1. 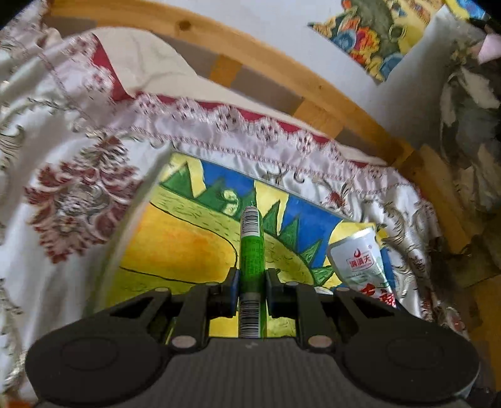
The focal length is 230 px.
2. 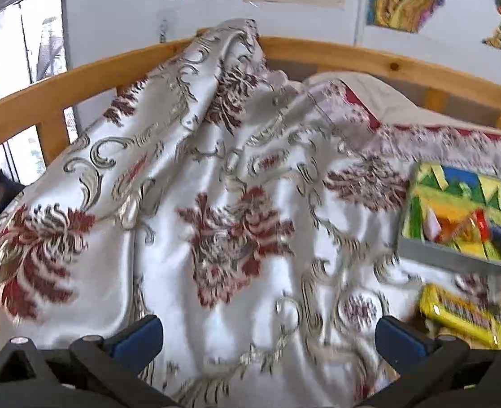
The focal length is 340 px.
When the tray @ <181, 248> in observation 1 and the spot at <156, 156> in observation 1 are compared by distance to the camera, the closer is the tray @ <181, 248> in observation 1.
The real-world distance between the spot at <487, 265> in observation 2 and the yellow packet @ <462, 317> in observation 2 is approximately 111 millimetres.
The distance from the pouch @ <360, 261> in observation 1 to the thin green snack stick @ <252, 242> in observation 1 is 91 millimetres.
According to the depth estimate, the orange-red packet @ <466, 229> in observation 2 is 398 millimetres from the camera.
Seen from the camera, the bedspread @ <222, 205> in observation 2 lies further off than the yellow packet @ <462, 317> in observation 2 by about 183 millimetres.
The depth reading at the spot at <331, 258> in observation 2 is 394 millimetres.
